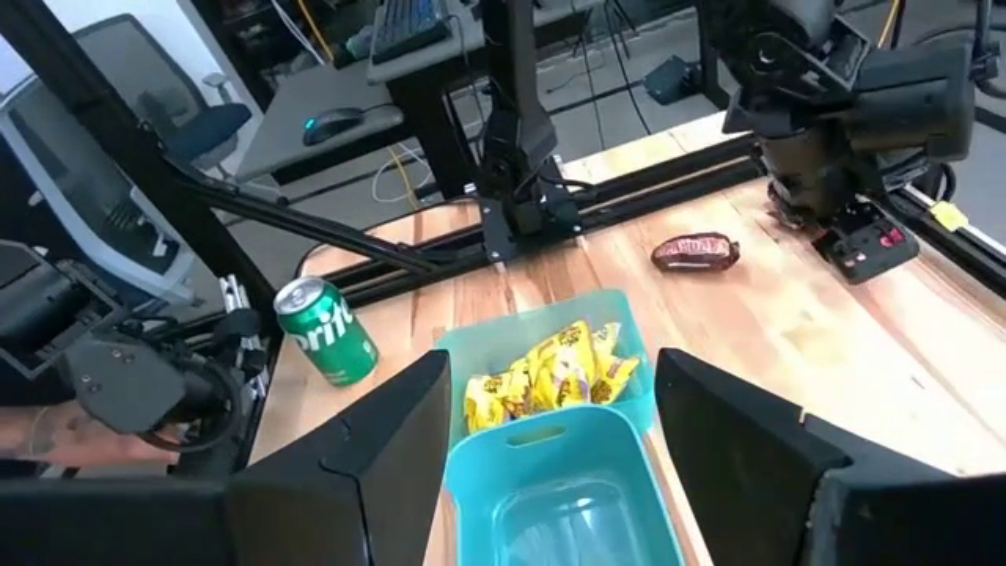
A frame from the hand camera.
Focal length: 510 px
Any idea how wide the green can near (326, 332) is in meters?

About 0.062 meters across.

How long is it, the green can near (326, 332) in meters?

Around 0.131 meters long.

